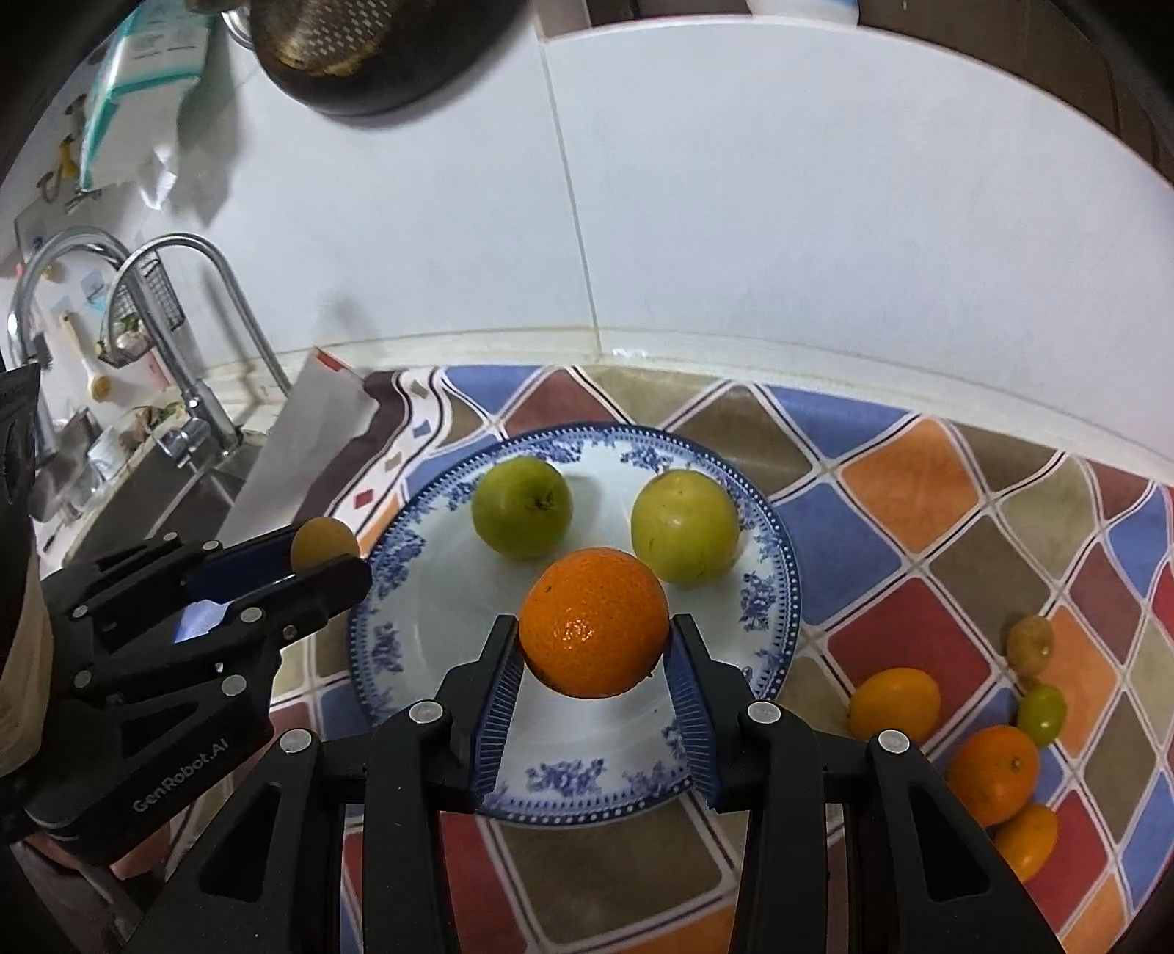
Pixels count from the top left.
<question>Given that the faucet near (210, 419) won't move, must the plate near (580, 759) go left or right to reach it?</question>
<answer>left</answer>
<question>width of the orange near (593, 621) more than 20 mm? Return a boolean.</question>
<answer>true</answer>
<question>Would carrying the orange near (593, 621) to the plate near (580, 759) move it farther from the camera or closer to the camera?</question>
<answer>farther</answer>
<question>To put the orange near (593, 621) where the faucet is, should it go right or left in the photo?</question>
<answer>left</answer>
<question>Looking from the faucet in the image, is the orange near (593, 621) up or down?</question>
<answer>down</answer>
